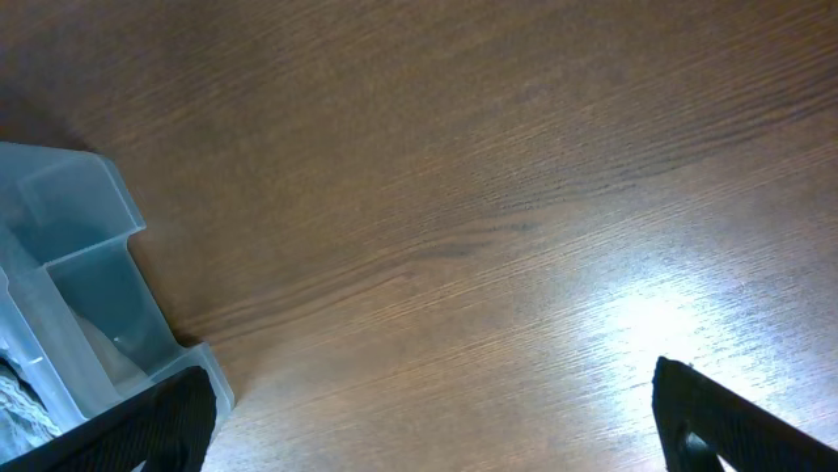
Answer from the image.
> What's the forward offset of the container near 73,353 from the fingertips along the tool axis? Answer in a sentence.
Depth-wise, along the approach, the container near 73,353 lies in front of the fingers by 10.8 cm.
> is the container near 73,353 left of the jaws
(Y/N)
Y
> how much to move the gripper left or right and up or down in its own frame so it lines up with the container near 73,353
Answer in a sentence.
The alignment correction needed for the container near 73,353 in the tool frame is 18.6 cm to the left and 8.2 cm down.
